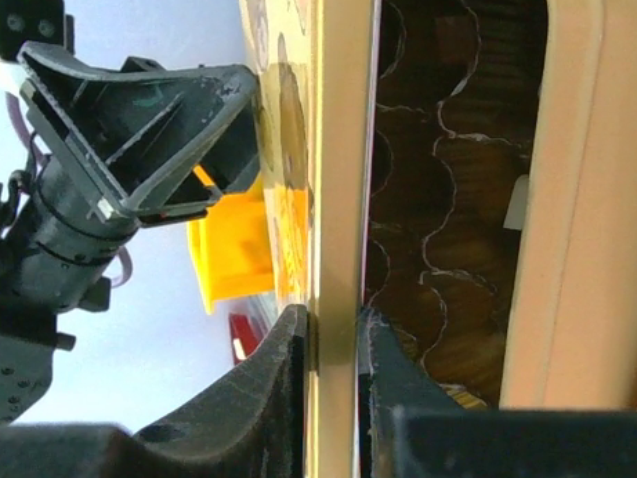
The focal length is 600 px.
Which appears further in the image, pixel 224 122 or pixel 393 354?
pixel 224 122

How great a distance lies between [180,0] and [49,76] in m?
0.34

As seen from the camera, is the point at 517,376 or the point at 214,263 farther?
the point at 214,263

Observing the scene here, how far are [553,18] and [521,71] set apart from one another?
50mm

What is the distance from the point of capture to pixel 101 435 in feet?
0.12

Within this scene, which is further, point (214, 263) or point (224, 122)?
point (214, 263)

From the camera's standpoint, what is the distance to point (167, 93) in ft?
0.93

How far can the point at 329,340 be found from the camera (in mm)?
136

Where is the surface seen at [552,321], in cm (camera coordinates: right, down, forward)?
(6.2, 2.2, 15.3)

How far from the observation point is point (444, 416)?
33 millimetres

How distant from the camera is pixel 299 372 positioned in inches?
4.26

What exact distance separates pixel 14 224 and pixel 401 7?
10.62 inches

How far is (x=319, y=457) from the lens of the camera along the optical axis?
0.15 metres

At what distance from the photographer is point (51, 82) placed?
0.982 feet

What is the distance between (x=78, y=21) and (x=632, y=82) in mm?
569

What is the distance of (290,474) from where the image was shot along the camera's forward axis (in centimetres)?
9.3

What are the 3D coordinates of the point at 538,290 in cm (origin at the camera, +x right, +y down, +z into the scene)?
(5.6, 1.3, 14.8)

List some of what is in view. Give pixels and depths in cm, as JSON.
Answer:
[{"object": "box", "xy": [557, 181], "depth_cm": 13.5}]
